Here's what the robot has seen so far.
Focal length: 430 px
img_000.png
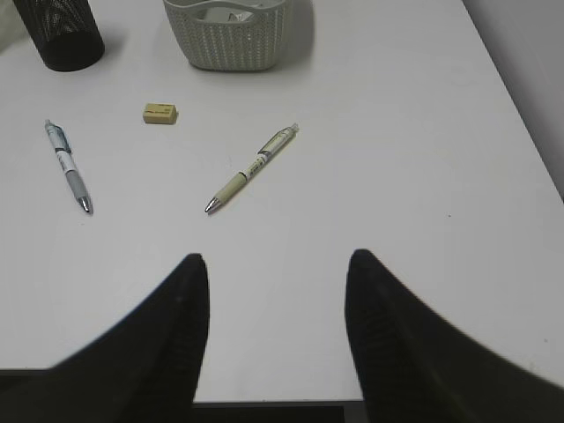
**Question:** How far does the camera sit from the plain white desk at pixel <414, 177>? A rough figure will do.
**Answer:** Approximately 434 mm.

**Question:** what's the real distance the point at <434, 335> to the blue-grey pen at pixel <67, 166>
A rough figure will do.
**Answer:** Approximately 433 mm.

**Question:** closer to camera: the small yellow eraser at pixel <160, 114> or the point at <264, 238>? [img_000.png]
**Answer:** The point at <264, 238>.

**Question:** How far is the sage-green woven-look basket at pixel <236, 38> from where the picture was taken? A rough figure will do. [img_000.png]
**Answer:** Approximately 487 mm.

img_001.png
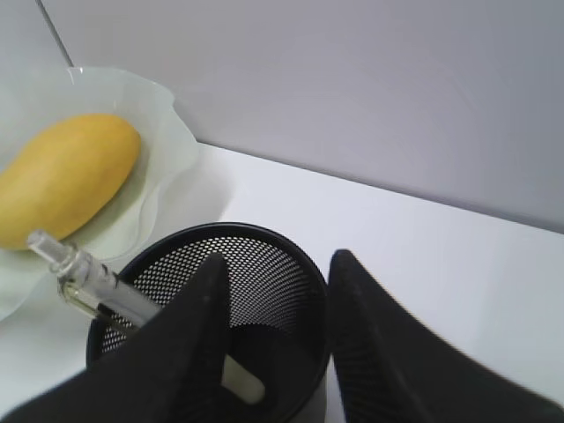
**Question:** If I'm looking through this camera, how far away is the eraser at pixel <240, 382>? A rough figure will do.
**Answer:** Approximately 177 mm.

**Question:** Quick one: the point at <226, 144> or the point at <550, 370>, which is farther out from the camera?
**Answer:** The point at <226, 144>.

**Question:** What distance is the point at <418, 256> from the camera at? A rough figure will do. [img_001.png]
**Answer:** Approximately 260 mm.

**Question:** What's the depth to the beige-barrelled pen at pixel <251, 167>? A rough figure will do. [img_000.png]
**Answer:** Approximately 430 mm.

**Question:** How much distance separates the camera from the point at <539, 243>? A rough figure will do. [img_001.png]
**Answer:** Approximately 260 mm.

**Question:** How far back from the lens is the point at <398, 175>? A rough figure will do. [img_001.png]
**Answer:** Approximately 286 mm.

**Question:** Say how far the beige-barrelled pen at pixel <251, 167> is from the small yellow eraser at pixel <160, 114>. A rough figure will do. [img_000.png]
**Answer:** Approximately 130 mm.

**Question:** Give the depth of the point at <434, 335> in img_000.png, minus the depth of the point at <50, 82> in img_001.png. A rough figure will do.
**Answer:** -252 mm.

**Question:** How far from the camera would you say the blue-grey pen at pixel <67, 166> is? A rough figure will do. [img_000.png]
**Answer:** Approximately 433 mm.

